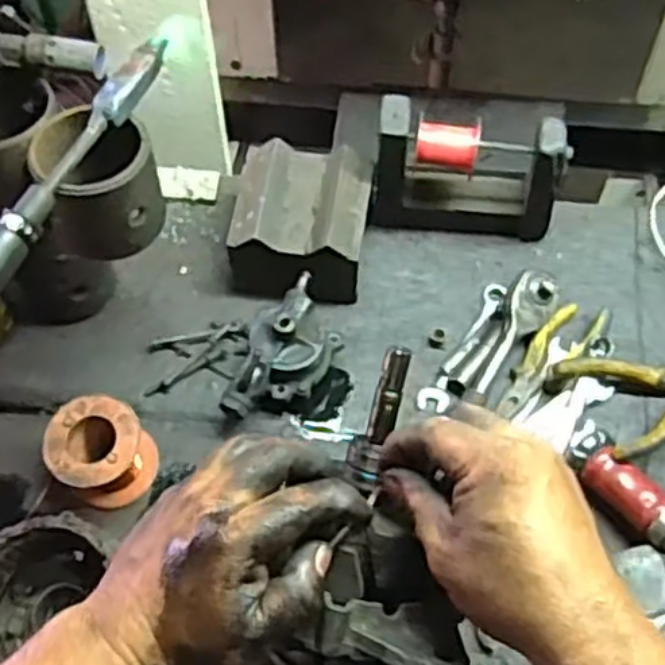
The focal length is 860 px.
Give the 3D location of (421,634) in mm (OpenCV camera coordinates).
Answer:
(47, 159, 447)

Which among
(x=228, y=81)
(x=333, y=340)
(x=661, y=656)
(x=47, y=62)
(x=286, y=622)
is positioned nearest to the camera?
(x=661, y=656)

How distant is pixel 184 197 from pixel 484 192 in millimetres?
305

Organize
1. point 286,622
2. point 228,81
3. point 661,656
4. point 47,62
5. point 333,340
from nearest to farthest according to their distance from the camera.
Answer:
1. point 661,656
2. point 286,622
3. point 47,62
4. point 333,340
5. point 228,81

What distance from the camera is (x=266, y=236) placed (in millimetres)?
773

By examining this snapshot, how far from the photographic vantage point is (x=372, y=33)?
2.411m

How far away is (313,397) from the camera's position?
77.3 cm

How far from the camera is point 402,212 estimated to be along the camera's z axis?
0.858 meters

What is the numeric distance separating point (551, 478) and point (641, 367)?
391 millimetres

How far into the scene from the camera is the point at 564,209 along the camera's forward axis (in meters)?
0.888

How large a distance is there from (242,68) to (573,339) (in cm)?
76.2

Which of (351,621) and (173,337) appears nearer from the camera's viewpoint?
(351,621)

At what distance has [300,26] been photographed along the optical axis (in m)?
2.502

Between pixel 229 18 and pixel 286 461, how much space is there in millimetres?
961

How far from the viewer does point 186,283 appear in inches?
33.62

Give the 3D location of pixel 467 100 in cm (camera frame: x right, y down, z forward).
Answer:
(19.2, -33.0, 126.2)

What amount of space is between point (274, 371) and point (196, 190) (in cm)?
26.5

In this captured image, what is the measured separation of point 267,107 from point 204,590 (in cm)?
108.1

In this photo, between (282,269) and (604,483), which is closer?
(604,483)

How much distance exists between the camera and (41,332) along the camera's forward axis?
842 millimetres

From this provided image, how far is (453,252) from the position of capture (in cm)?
86.4

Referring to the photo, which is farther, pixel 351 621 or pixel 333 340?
pixel 333 340

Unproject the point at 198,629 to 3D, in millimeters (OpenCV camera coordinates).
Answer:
(-67, 148, 420)
